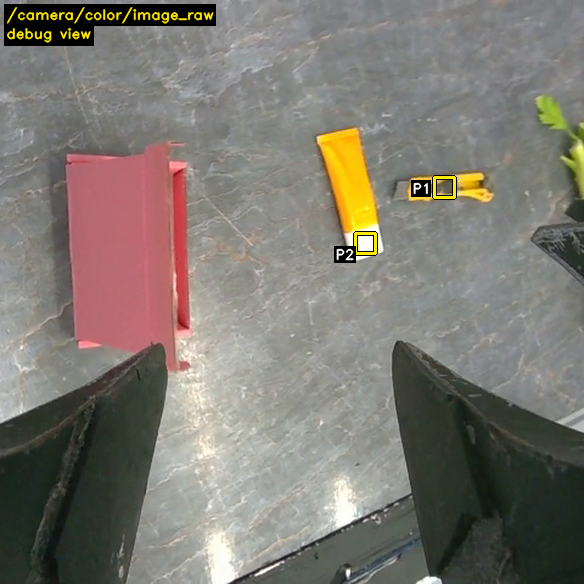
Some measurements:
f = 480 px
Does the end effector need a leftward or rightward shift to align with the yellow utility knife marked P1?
right

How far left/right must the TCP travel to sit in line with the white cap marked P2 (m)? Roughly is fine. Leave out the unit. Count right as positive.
+0.08

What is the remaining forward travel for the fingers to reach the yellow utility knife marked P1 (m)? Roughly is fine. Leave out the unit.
0.32

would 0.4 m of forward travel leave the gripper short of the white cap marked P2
no

